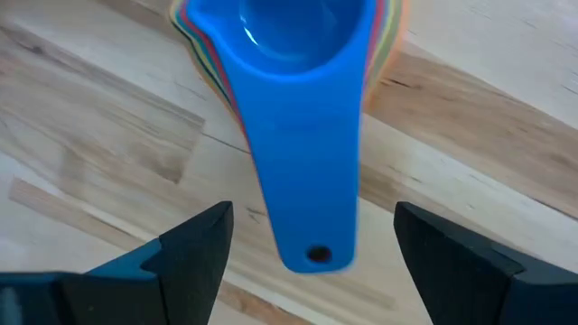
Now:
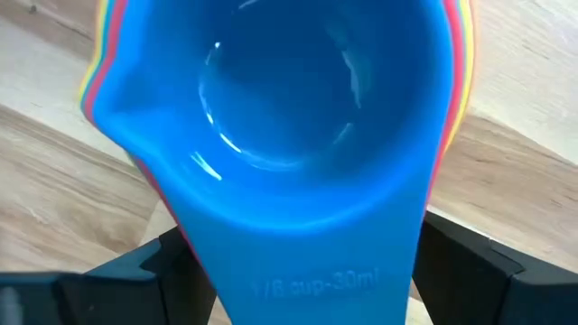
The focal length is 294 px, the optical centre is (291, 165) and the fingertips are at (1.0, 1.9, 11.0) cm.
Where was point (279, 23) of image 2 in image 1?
out of view
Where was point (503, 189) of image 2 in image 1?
[466, 122]
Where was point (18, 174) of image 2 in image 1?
[100, 117]
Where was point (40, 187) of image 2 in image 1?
[115, 127]
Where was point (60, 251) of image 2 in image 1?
[123, 177]
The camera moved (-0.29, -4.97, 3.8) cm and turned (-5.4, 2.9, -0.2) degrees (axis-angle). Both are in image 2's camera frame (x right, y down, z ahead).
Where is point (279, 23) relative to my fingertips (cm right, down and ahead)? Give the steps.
In image 1: out of view, so can't triangulate
Estimated depth ≈ 10.1 cm
Right of the camera = (x - centre x) * depth / focal length = (279 - 291) * 10.1 / 294 = -0.4 cm
Down from the camera = (y - centre y) * depth / focal length = (23 - 165) * 10.1 / 294 = -4.9 cm
Offset = (right, down, depth) - fingertips = (-0.4, -4.9, 10.1) - (1.0, 1.9, 11.0) = (-1.4, -6.8, -0.9) cm
Would closing now pinch that exact spot? no
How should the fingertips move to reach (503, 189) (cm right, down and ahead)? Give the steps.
In image 1: (466, 122)
Lens distortion: small
With the camera's turn undone = (466, 122) rotated by (5.4, -2.9, 0.2) degrees = (450, 95)
Shift in y = 95 - 189 = -94 px
Pixels from centre = 95 - 165 = -70 px
Depth = (focal length * move down - pixels from centre * move ahead) / shift = (294 * (-4.97) - (-70) * 3.8) / (-94) = (-1461.18 - (-266)) / (-94) = -1195.18 / (-94) = 12.7 cm
Right of the camera = (x - centre x) * depth / focal length = (503 - 291) * 12.7 / 294 = 9.2 cm
Down from the camera = (y - centre y) * depth / focal length = (189 - 165) * 12.7 / 294 = 1.0 cm
Offset = (right, down, depth) - fingertips = (9.2, 1.0, 12.7) - (1.0, 1.9, 11.0) = (8.2, -0.9, 1.7) cm
Would closing now pinch that exact spot? no
